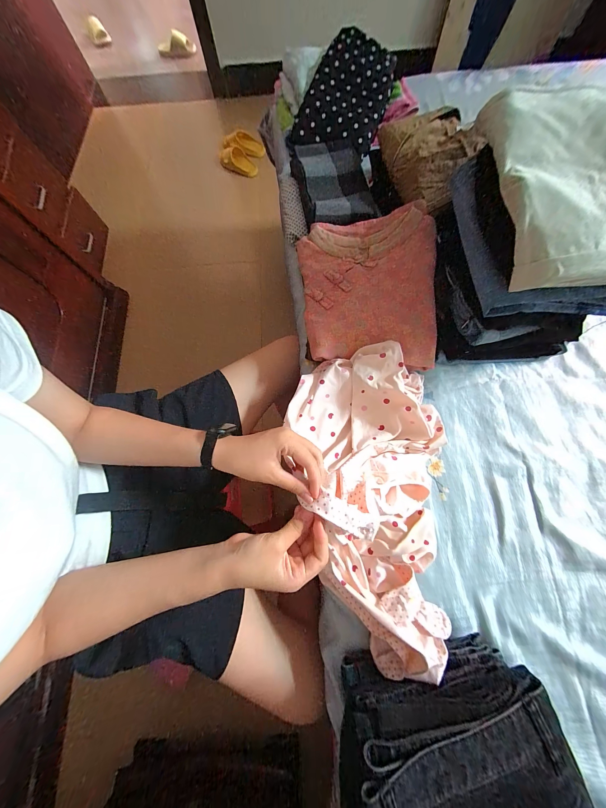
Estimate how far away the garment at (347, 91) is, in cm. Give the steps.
Edges: (354, 26), (304, 145)
Actual size: about 30.9 cm
Size in pixels = sqrt((354 - 304)^2 + (145 - 26)^2) = 129 px
Focal length: about 250 px
Distance from the camera = focal length * actual size / size in pixels = 250 * 30.9 / 129 = 59.9 cm
